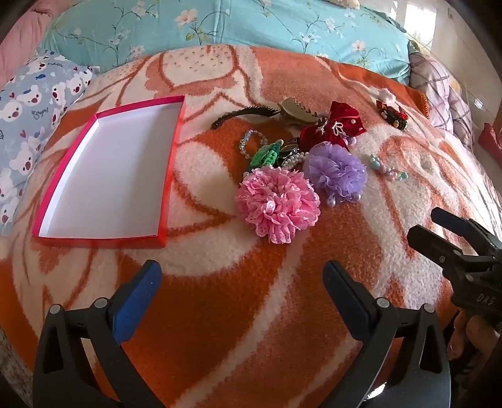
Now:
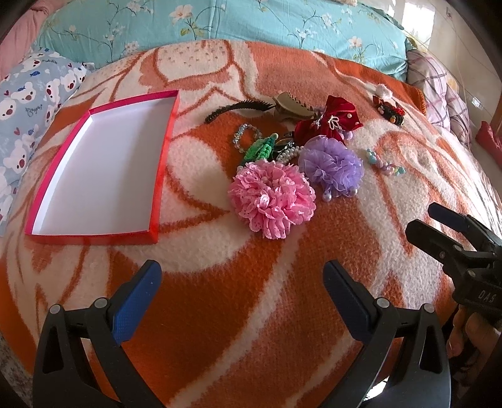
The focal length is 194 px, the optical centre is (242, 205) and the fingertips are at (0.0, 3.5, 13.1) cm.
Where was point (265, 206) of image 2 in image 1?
[270, 212]
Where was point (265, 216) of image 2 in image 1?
[271, 222]
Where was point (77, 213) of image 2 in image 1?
[85, 216]
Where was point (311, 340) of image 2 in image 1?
[315, 341]
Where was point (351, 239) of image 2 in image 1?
[354, 244]
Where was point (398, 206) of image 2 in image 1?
[401, 211]
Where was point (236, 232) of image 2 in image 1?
[242, 237]
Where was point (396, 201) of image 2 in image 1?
[399, 206]
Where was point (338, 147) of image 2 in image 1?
[342, 153]
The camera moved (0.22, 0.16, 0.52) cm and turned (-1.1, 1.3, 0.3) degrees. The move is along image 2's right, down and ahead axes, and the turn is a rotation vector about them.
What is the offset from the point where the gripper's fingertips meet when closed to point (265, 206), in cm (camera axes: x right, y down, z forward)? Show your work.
In image 1: (270, 212)
Lens distortion: small
Without the rotation = (270, 212) rotated by (1.1, -1.3, -0.3) degrees = (266, 208)
Parallax in y = 208 - 206 = 2 px, too small to triangulate
Estimated depth ≈ 17.2 cm
Right of the camera = (x - centre x) · depth / focal length = (265 - 242) · 17.2 / 194 = 2.0 cm
Down from the camera = (y - centre y) · depth / focal length = (206 - 205) · 17.2 / 194 = 0.1 cm
From the fingertips = (right, down, depth) - fingertips = (2.0, 0.1, 17.2) - (0.0, 3.5, 13.1) = (2.0, -3.4, 4.1) cm
Between the fingers? no
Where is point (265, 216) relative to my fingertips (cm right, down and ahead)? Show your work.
In image 1: (271, 222)
Lens distortion: small
Without the rotation = (271, 222) rotated by (1.1, -1.3, -0.3) degrees = (267, 218)
Parallax in x = 267 - 265 = 2 px, too small to triangulate
Estimated depth ≈ 17.1 cm
Right of the camera = (x - centre x) · depth / focal length = (265 - 242) · 17.1 / 194 = 2.0 cm
Down from the camera = (y - centre y) · depth / focal length = (216 - 205) · 17.1 / 194 = 1.0 cm
From the fingertips = (right, down, depth) - fingertips = (2.0, 1.0, 17.1) - (0.0, 3.5, 13.1) = (2.0, -2.5, 4.0) cm
Between the fingers? no
